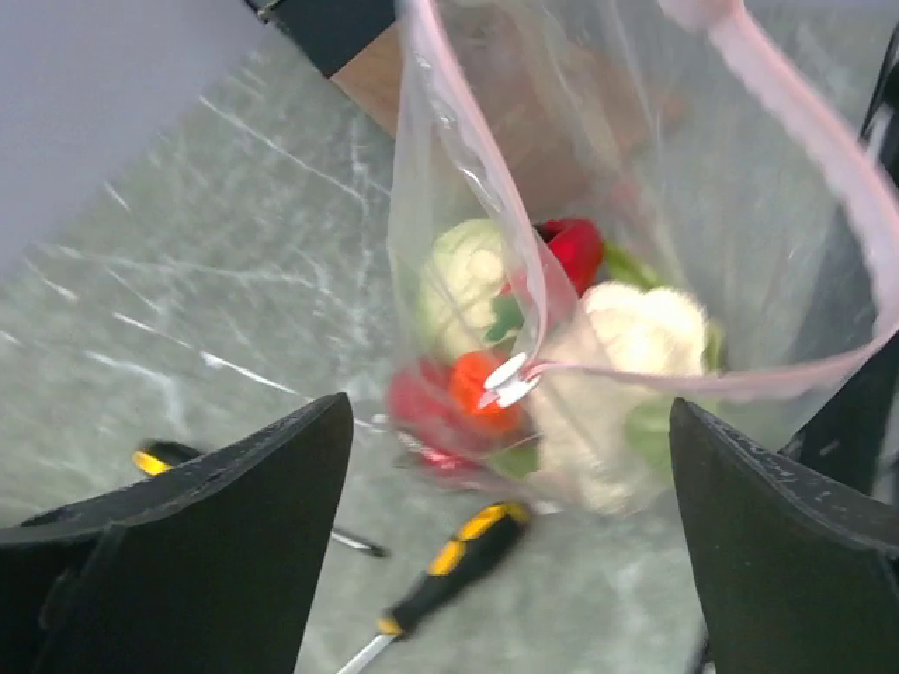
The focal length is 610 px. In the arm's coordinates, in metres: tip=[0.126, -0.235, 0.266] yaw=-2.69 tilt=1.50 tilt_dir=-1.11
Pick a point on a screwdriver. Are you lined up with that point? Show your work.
Screwdriver: at (476, 548)
Going straight down, the gripper lands at: (570, 618)
Error right in the image: about -0.053 m
Error up in the image: about 0.033 m
Image right, in the arm's axes = (cos(yaw), sin(yaw)) = (cos(-2.69), sin(-2.69)) = (-0.900, -0.436)
Image up, in the arm's axes = (-sin(yaw), cos(yaw)) = (0.436, -0.900)
Move = error right * image right + error up * image up = -0.053 * (-0.900, -0.436) + 0.033 * (0.436, -0.900) = (0.062, -0.007) m
Goal = tip + move = (0.126, -0.235) + (0.062, -0.007) = (0.188, -0.242) m
Length of the move = sqrt(0.062^2 + (-0.007)^2) = 0.062 m
Lined up (within 0.02 m)? 0.062 >= 0.02, so no
